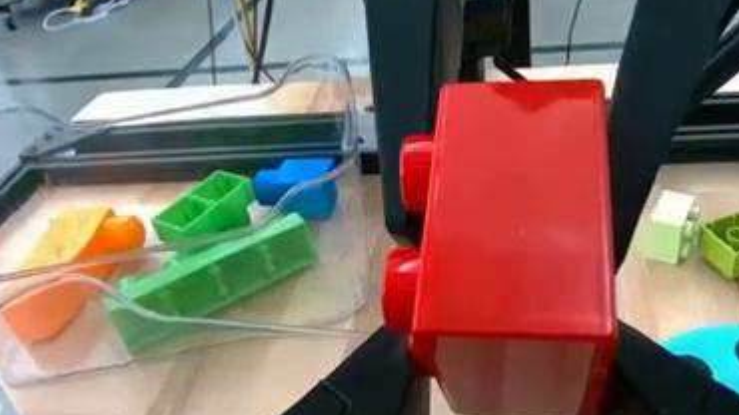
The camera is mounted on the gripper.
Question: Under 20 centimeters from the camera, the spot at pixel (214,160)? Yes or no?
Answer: No

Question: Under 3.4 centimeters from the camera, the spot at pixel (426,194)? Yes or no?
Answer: No

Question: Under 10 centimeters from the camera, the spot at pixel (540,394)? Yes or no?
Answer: Yes

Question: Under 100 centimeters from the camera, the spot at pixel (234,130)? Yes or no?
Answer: Yes

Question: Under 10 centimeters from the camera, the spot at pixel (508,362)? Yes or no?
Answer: Yes

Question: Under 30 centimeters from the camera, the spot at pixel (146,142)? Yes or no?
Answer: No

